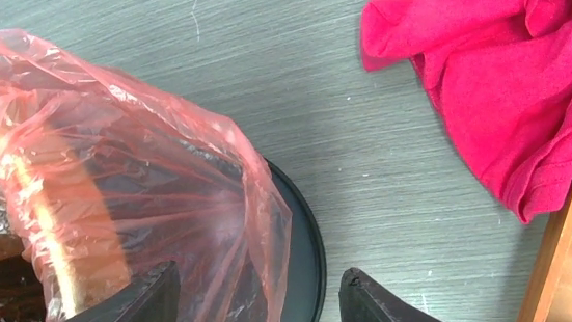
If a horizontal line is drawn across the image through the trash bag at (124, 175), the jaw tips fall below it.
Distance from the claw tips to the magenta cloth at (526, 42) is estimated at 267 millimetres.
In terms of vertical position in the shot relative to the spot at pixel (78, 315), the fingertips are further up.
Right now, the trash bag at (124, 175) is 59 millimetres from the gripper tips.
